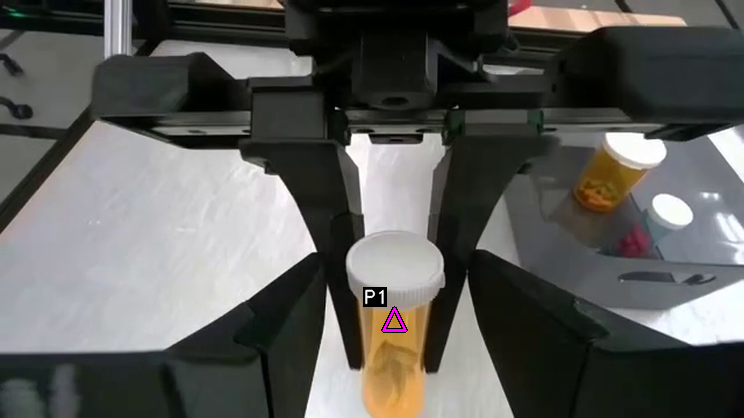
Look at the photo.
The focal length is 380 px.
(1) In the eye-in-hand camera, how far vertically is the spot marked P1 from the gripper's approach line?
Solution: down by 0.8 centimeters
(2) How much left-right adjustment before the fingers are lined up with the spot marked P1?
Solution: left by 0.4 centimeters
